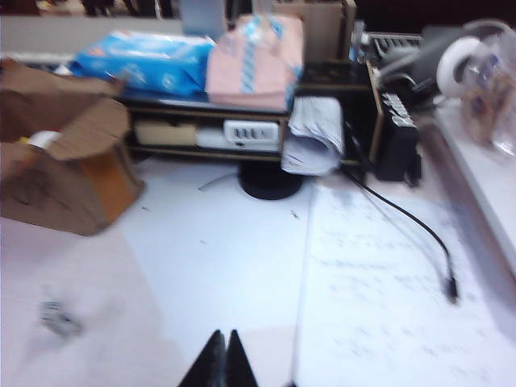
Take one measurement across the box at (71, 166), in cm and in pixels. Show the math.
Real span ≈ 21.2 cm
Endpoints: (71, 76), (71, 231)
Apparent span = 231 - 76 = 155 px
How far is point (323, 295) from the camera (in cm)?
40.1
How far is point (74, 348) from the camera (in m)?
0.35
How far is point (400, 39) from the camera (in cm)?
103.2
